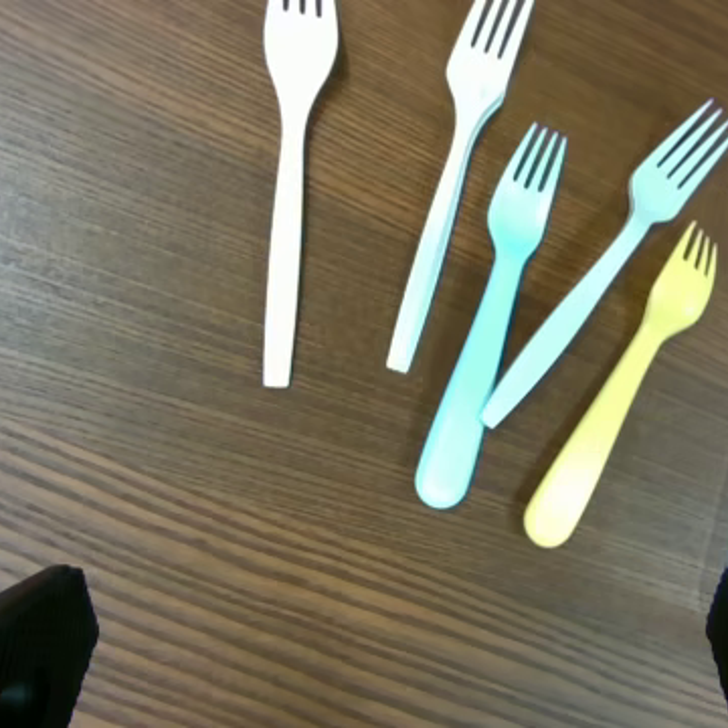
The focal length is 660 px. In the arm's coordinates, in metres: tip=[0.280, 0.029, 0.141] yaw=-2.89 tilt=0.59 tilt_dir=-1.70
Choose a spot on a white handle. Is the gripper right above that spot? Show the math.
White handle: pixel (431, 251)
Going straight down, the gripper lands at: (302, 487)
Gap right in the image ≈ 0.049 m
Gap up in the image ≈ 0.094 m
Image right, in the arm's axes = (cos(yaw), sin(yaw)) = (cos(-2.89), sin(-2.89)) = (-0.969, -0.249)
Image up, in the arm's axes = (-sin(yaw), cos(yaw)) = (0.249, -0.969)
Move = gap right × image right + gap up × image up = 0.049 × (-0.969, -0.249) + 0.094 × (0.249, -0.969) = (-0.024, -0.103) m
Target = tip + move = (0.280, 0.029) + (-0.024, -0.103) = (0.256, -0.074) m
Distance to move = √((-0.024)² + (-0.103)²) = 0.106 m
Lined up (within 0.02 m)? 0.106 ≥ 0.02, so no
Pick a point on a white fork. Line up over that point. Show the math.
White fork: pixel (314, 53)
Going straight down, the gripper lands at: (302, 487)
Gap right in the image ≈ -0.001 m
Gap up in the image ≈ 0.163 m
Image right, in the arm's axes = (cos(yaw), sin(yaw)) = (cos(-2.89), sin(-2.89)) = (-0.969, -0.249)
Image up, in the arm's axes = (-sin(yaw), cos(yaw)) = (0.249, -0.969)
Move = gap right × image right + gap up × image up = -0.001 × (-0.969, -0.249) + 0.163 × (0.249, -0.969) = (0.042, -0.158) m
Target = tip + move = (0.280, 0.029) + (0.042, -0.158) = (0.322, -0.129) m
Distance to move = √(0.042² + (-0.158)²) = 0.163 m
Already lined up (within 0.02 m)? 0.163 ≥ 0.02, so no
